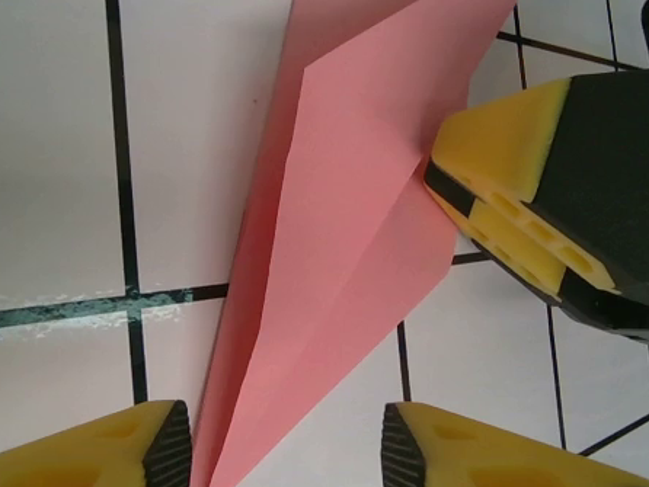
**Question:** How far away along the pointing direction is the paper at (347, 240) from the gripper fingertips?
1) 5 cm
2) 22 cm
3) 10 cm
**Answer:** 3)

**Question:** right of the claw: the paper?
1) No
2) Yes
**Answer:** 2)

